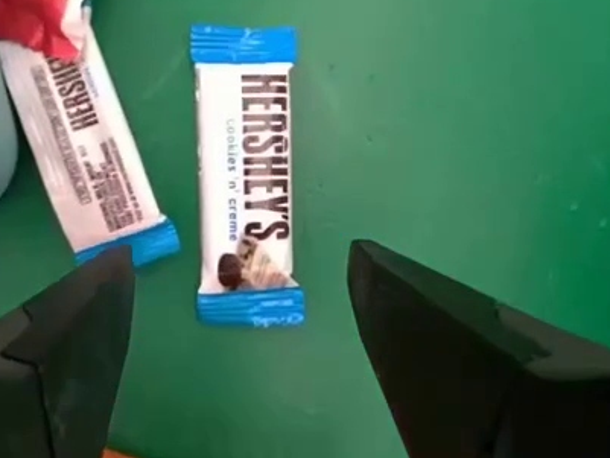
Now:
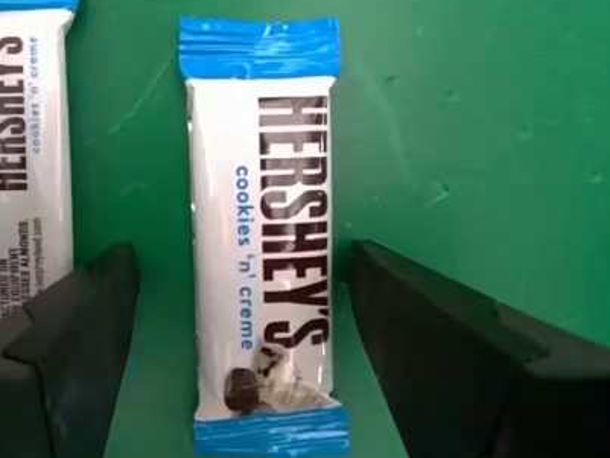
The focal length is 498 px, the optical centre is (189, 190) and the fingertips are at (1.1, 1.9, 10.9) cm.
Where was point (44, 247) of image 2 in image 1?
[122, 158]
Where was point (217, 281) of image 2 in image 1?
[214, 194]
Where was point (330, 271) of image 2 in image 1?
[290, 190]
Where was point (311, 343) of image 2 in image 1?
[276, 237]
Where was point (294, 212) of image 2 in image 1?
[264, 149]
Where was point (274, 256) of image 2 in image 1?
[251, 178]
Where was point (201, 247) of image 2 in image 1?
[203, 172]
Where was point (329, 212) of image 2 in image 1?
[288, 150]
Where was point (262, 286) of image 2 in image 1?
[243, 198]
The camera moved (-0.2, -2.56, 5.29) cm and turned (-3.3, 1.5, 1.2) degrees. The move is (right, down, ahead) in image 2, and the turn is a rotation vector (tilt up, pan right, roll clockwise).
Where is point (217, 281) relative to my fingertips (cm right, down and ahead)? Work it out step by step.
Match in image 1: (214, 194)
Lens distortion: small
Corrected for the turn = (214, 194) rotated by (3.3, -1.5, -1.2) degrees = (201, 165)
Parallax in y = 165 - 281 = -116 px
Pixels from centre = 165 - 190 = -25 px
Depth = (focal length * move down - pixels from centre * move ahead) / parallax = (498 * (-2.56) - (-25) * 5.29) / (-116) = (-1274.88 - (-132.25)) / (-116) = -1142.63 / (-116) = 9.9 cm
Right of the camera = (x - centre x) * depth / focal length = (217 - 189) * 9.9 / 498 = 0.6 cm
Down from the camera = (y - centre y) * depth / focal length = (281 - 190) * 9.9 / 498 = 1.8 cm
From the fingertips = (right, down, depth) - fingertips = (0.6, 1.8, 9.9) - (1.1, 1.9, 10.9) = (-0.5, -0.1, -1.0) cm
Between the fingers? yes
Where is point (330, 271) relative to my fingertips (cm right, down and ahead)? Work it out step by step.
Match in image 1: (290, 190)
Lens distortion: small
Corrected for the turn = (290, 190) rotated by (3.3, -1.5, -1.2) degrees = (276, 159)
Parallax in y = 159 - 271 = -112 px
Pixels from centre = 159 - 190 = -31 px
Depth = (focal length * move down - pixels from centre * move ahead) / parallax = (498 * (-2.56) - (-31) * 5.29) / (-112) = (-1274.88 - (-163.99)) / (-112) = -1110.89 / (-112) = 9.9 cm
Right of the camera = (x - centre x) * depth / focal length = (330 - 189) * 9.9 / 498 = 2.8 cm
Down from the camera = (y - centre y) * depth / focal length = (271 - 190) * 9.9 / 498 = 1.6 cm
From the fingertips = (right, down, depth) - fingertips = (2.8, 1.6, 9.9) - (1.1, 1.9, 10.9) = (1.7, -0.3, -1.0) cm
Between the fingers? yes
